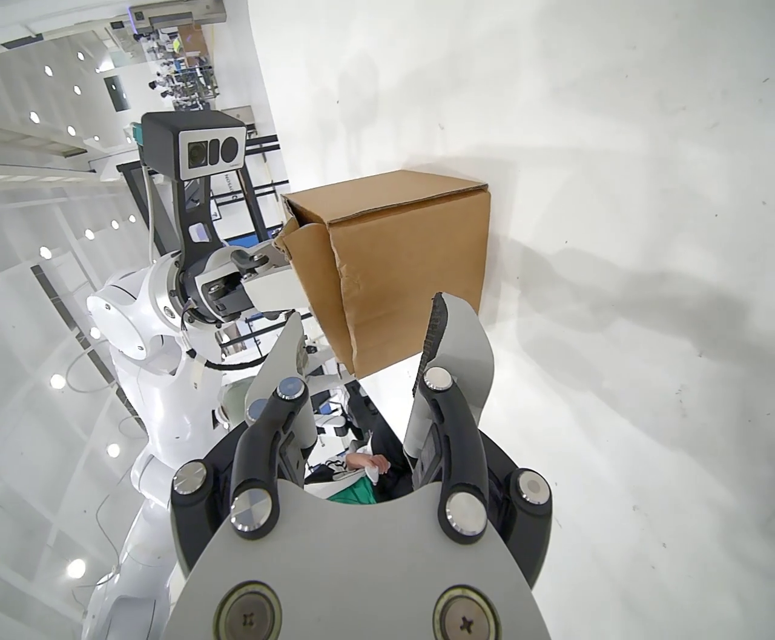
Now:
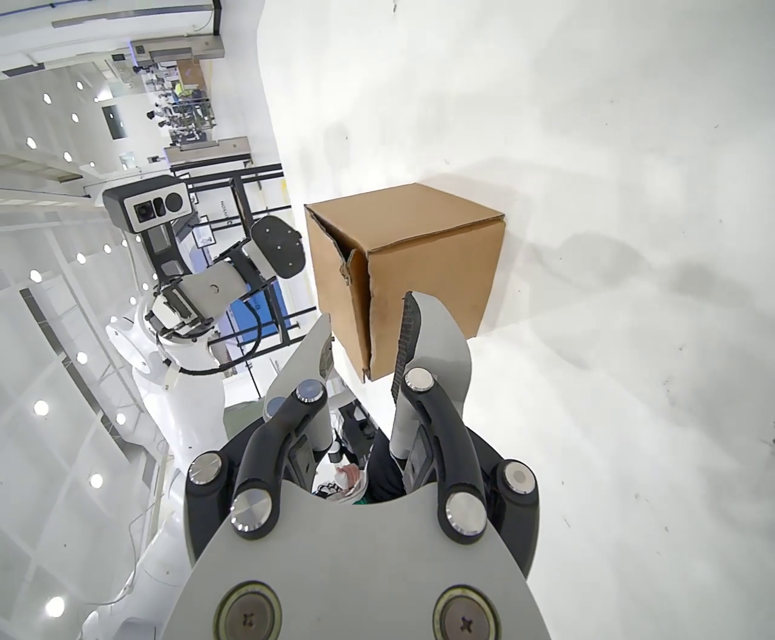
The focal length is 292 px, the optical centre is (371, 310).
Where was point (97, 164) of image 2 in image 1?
[101, 138]
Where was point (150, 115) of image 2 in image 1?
[152, 85]
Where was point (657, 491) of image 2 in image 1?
[662, 509]
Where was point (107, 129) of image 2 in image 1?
[110, 101]
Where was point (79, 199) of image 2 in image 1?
[84, 174]
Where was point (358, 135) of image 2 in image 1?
[352, 101]
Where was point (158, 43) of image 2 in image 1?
[157, 9]
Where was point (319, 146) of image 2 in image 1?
[314, 115]
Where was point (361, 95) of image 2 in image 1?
[354, 55]
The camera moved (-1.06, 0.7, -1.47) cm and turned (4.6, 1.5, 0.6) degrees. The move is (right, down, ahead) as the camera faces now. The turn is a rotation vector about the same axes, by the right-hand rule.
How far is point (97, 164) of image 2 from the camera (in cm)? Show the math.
In image 1: (101, 138)
Lens distortion: too large to triangulate
Depth by eye ≈ 441.9 cm
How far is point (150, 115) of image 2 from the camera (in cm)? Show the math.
In image 1: (152, 85)
Lens distortion: too large to triangulate
Depth by eye ≈ 429.0 cm
